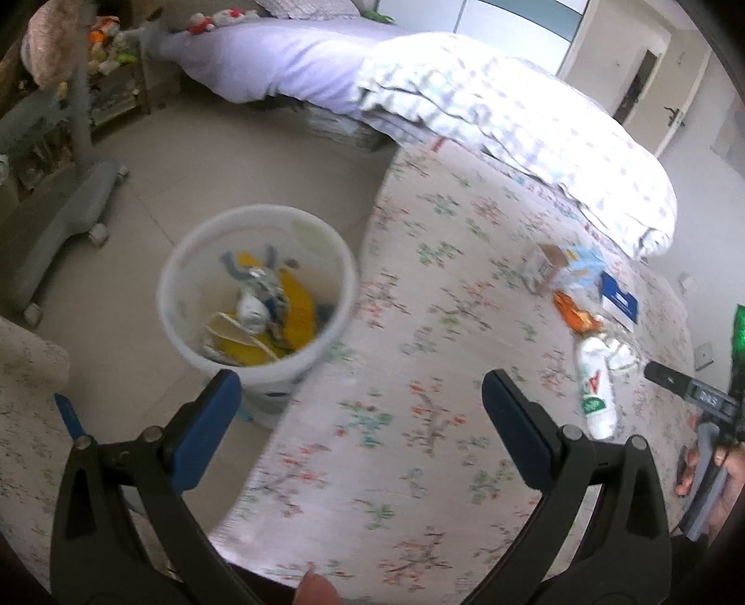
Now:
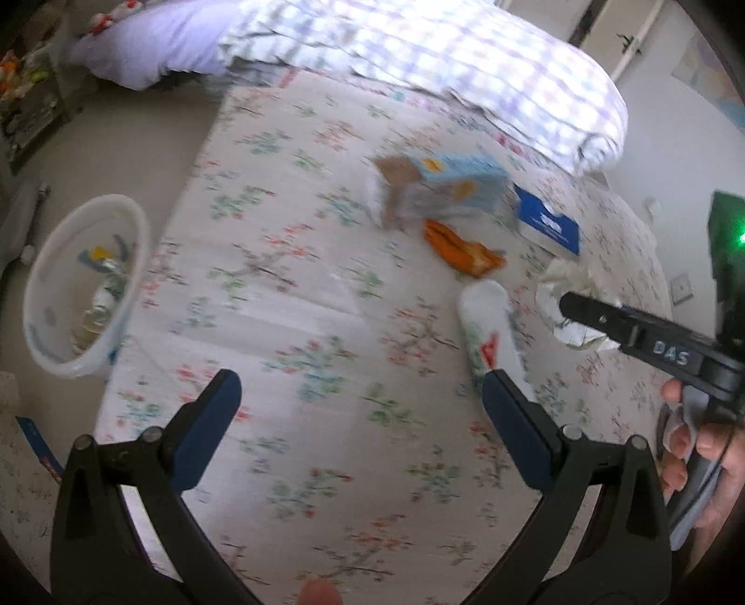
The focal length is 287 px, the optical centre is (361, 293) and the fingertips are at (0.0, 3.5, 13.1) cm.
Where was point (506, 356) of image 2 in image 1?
[604, 387]
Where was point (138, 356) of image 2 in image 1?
[369, 370]
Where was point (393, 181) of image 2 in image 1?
[554, 264]
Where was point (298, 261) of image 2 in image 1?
[488, 310]
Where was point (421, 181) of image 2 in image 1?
[567, 266]
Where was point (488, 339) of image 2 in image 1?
[594, 374]
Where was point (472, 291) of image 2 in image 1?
[584, 343]
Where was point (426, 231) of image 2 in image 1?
[555, 298]
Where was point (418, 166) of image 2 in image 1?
[565, 254]
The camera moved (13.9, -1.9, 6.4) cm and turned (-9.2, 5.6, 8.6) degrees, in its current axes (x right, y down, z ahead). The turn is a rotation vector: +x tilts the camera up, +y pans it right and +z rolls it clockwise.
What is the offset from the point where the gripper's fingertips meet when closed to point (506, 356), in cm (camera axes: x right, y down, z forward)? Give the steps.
In image 1: (604, 387)
Lens distortion: too large to triangulate
Depth by eye ~ 18.2 cm
Right of the camera ~ 10.3 cm
Down from the camera ~ 4.5 cm
From the fingertips = (right, down, depth) - fingertips = (10.3, 4.5, 18.2) - (0.0, 3.5, 13.1) = (10.3, 1.0, 5.1) cm
Between the fingers? no
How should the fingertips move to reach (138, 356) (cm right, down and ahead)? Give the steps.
In image 1: (369, 370)
Lens distortion: too large to triangulate
Depth by eye ~ 14.6 cm
Right of the camera ~ -14.9 cm
Down from the camera ~ 4.2 cm
From the fingertips = (right, down, depth) - fingertips = (-14.9, 4.2, 14.6) - (0.0, 3.5, 13.1) = (-14.9, 0.7, 1.5) cm
Between the fingers? no
